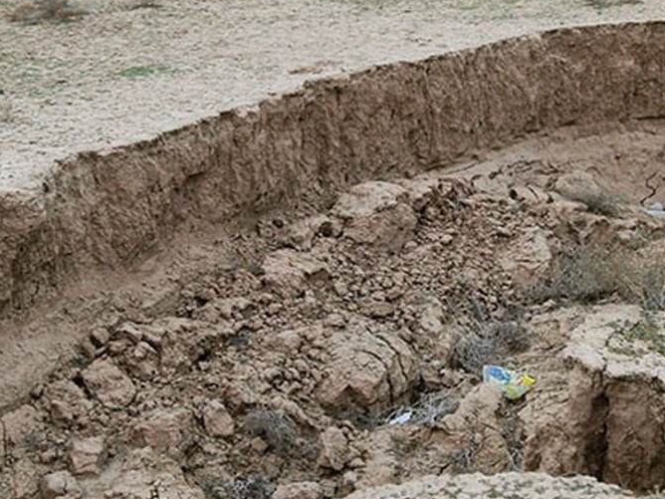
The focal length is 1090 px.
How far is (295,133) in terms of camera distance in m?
8.67

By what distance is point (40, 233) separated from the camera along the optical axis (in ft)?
21.2

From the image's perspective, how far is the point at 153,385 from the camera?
6.54m

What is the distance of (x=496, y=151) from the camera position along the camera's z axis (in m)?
10.7

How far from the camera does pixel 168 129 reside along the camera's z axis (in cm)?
757

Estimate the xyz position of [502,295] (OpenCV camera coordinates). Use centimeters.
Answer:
(125, 33, 820)

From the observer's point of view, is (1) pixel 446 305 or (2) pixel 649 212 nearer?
(1) pixel 446 305

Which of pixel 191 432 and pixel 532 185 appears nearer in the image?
pixel 191 432

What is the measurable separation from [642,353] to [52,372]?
11.0 ft

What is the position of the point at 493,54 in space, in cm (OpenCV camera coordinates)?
(154, -188, 1055)

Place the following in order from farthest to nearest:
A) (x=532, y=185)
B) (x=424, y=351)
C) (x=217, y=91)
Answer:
(x=532, y=185)
(x=217, y=91)
(x=424, y=351)

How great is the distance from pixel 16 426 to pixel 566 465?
2957 millimetres

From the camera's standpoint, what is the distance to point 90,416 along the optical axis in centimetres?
622

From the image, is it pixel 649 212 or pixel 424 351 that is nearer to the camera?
pixel 424 351

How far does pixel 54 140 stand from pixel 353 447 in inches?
114

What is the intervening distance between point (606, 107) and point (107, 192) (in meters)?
6.44

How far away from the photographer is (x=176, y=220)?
773cm

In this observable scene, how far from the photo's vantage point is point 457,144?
10.3 m

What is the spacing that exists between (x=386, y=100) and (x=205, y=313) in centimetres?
314

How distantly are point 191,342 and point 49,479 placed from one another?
1.46 meters

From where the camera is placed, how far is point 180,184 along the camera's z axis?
25.1ft

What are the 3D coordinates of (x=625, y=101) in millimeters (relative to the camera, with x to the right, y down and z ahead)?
(3118, -1586, 11802)

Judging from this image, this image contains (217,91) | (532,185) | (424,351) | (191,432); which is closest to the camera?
(191,432)
